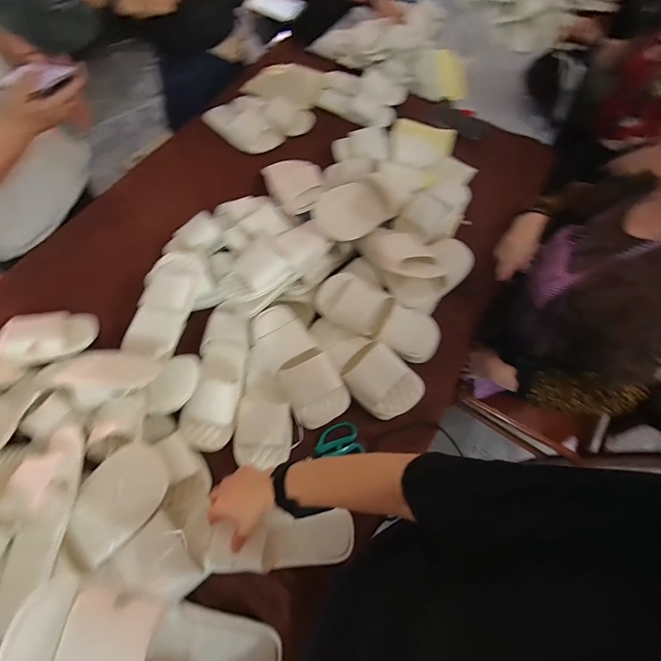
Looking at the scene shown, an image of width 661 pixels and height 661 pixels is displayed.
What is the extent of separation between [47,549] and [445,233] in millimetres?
952

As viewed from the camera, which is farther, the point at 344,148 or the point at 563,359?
the point at 344,148

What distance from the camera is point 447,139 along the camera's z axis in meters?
1.03

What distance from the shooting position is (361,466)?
1.474ft

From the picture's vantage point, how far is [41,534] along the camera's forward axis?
51.9 cm

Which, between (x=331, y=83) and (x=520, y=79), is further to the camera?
(x=520, y=79)

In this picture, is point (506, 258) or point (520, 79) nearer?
point (506, 258)

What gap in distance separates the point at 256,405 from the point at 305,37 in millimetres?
1726

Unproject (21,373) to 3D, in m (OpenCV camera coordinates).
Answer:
(-0.592, 0.082, 0.702)

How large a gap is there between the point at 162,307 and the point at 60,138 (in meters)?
0.48

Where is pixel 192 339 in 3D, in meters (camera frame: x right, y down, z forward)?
(-0.283, 0.018, 0.748)

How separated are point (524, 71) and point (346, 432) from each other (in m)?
1.37

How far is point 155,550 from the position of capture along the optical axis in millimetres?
574

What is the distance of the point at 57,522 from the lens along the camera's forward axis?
1.735ft

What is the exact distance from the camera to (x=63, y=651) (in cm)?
35.9

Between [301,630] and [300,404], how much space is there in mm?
355

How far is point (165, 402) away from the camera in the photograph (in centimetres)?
67.3

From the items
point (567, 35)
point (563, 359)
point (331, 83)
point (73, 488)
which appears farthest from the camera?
point (567, 35)

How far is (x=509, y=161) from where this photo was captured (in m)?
1.05

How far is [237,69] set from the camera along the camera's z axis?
1.19m

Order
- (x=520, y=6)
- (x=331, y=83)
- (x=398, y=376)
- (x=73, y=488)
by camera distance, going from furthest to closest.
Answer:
1. (x=520, y=6)
2. (x=331, y=83)
3. (x=398, y=376)
4. (x=73, y=488)

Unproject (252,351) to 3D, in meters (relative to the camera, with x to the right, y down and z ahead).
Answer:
(-0.157, 0.042, 0.739)

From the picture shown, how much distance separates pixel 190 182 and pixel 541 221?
896 mm
